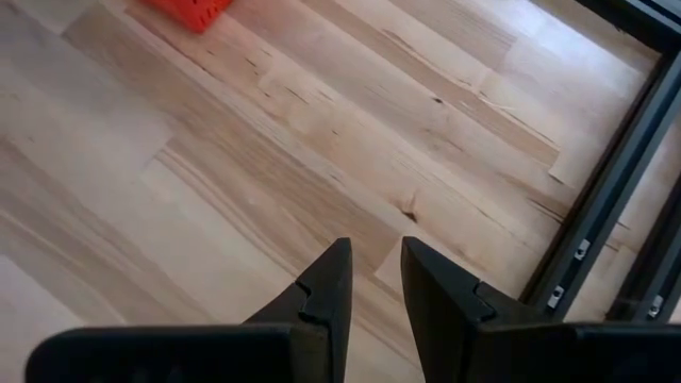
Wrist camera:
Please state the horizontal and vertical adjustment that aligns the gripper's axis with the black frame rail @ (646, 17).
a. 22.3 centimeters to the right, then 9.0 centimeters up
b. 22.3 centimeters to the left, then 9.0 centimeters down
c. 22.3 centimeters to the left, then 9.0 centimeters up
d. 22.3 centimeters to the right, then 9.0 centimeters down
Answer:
a
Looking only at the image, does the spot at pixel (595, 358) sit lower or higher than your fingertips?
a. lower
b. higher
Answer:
a
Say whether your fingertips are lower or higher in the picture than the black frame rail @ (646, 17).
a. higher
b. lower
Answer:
b
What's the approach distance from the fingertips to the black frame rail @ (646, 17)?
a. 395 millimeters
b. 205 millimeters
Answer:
b
